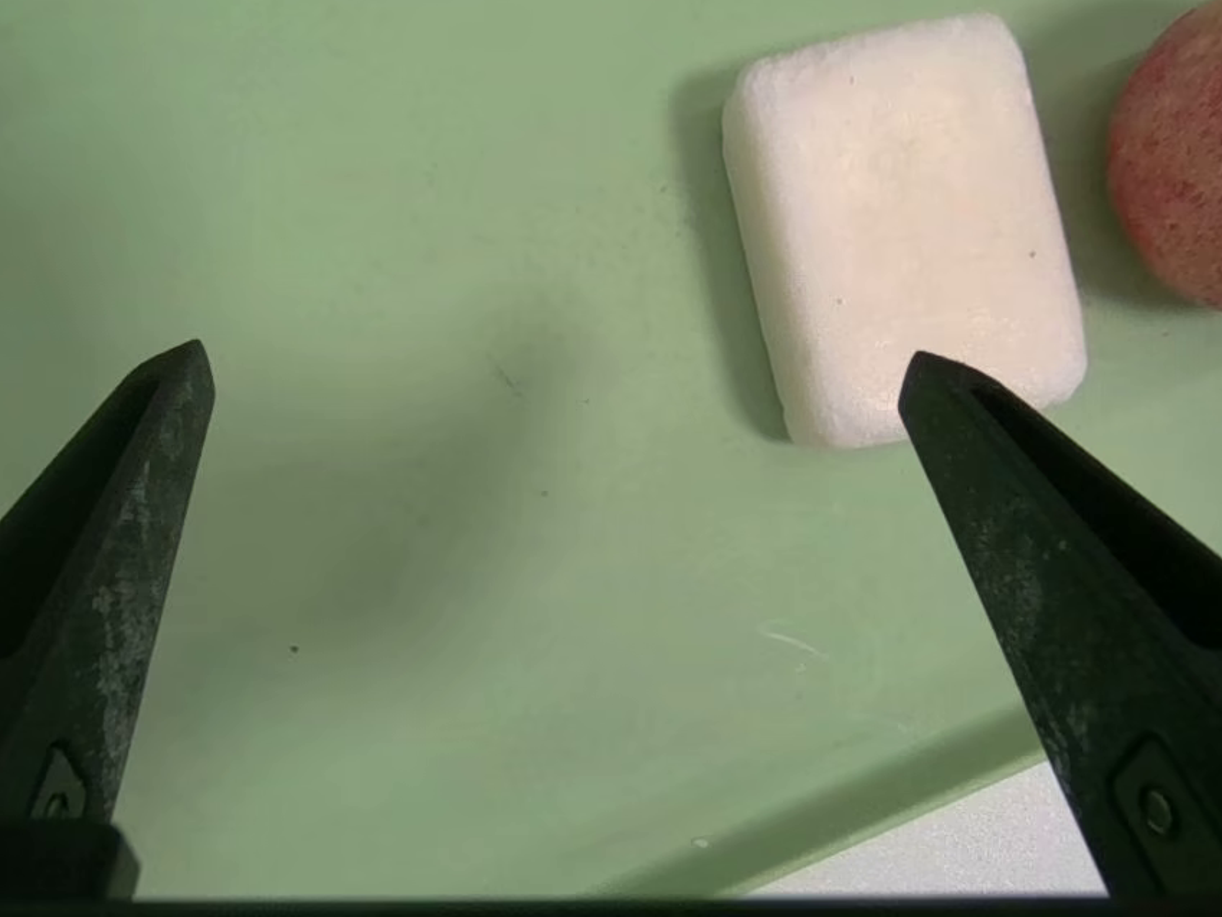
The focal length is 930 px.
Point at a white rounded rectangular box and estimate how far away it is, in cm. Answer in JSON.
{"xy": [895, 206], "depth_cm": 18.9}
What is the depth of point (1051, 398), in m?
0.19
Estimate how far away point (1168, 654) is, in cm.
7.4
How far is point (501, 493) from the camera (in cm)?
21.5
